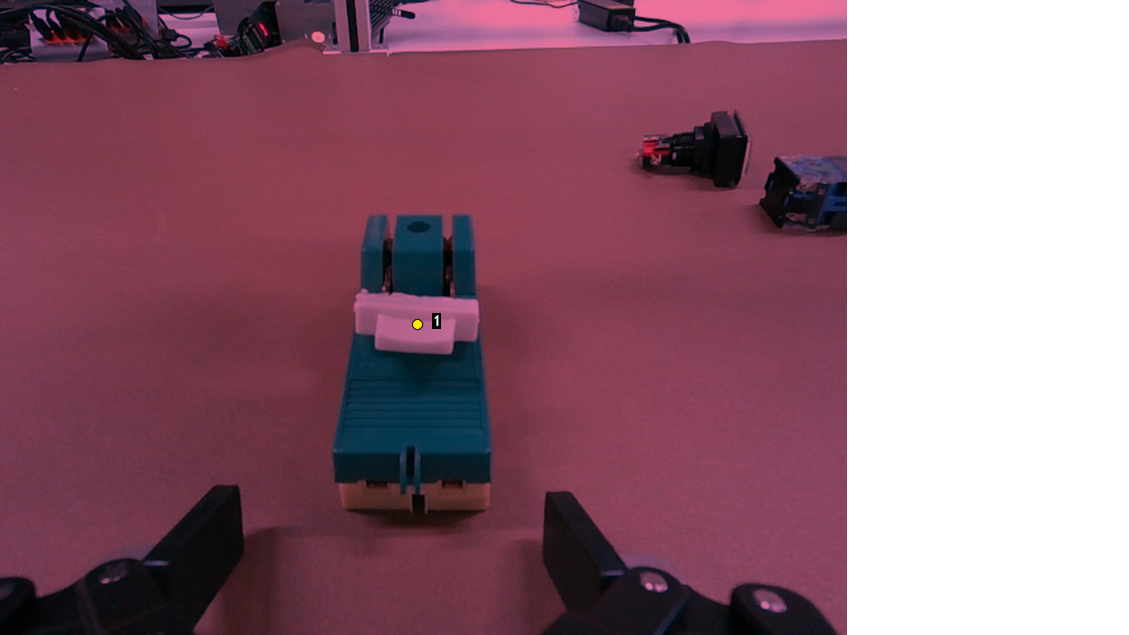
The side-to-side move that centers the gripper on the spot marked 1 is seven millimetres to the right.
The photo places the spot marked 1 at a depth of one hundred fifty-three millimetres.
